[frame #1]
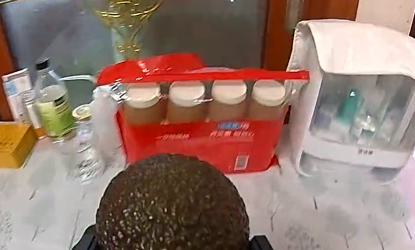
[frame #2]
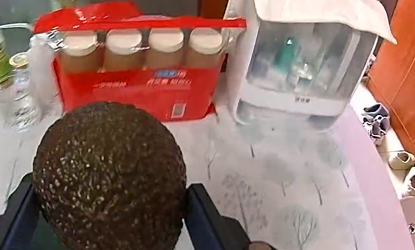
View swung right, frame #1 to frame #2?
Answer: yes
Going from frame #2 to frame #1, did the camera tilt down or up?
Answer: up
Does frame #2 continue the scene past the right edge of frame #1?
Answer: yes
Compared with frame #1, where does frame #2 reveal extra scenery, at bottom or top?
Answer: bottom
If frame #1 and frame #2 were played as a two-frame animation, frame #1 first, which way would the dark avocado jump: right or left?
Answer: left
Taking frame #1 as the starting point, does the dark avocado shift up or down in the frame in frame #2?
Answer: up
